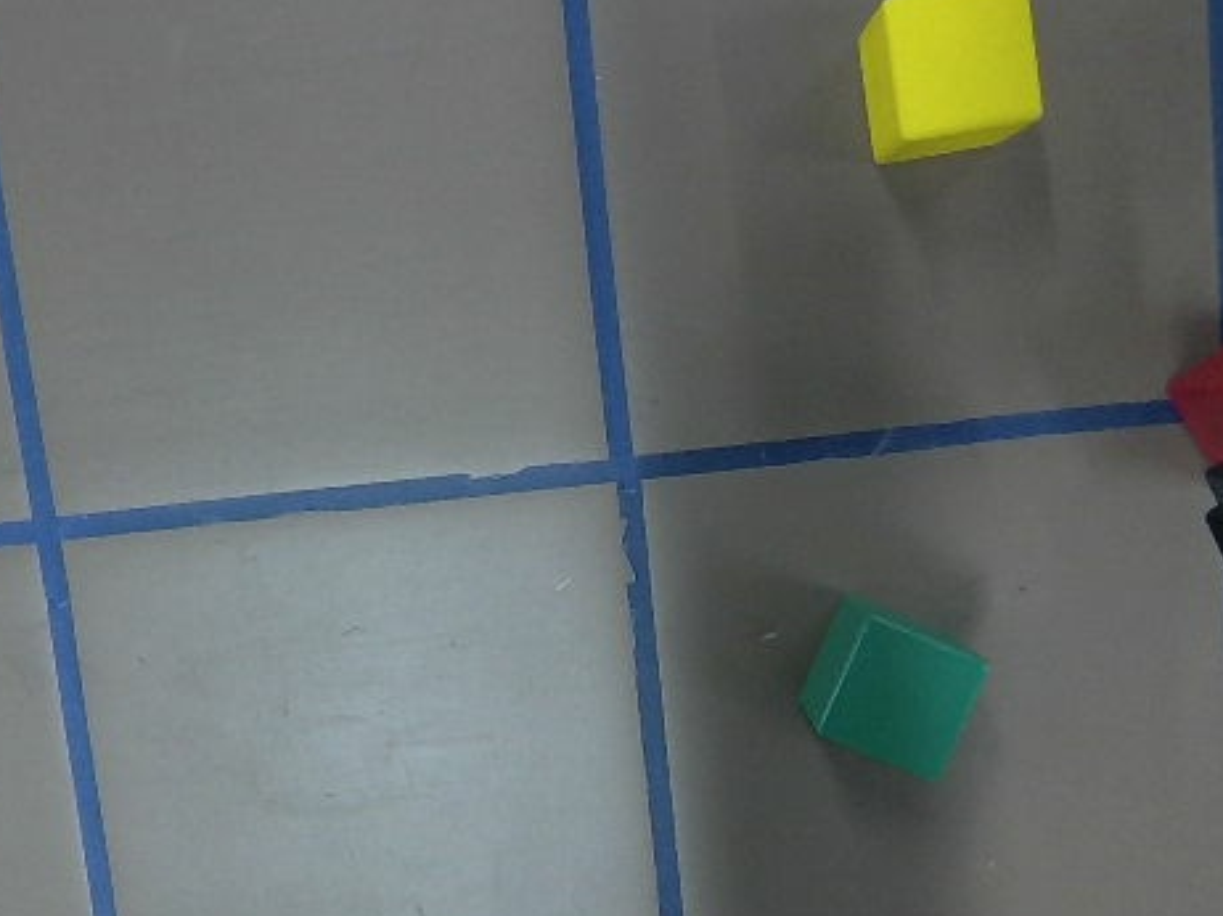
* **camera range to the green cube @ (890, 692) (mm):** 451
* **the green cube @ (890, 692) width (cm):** 5.9
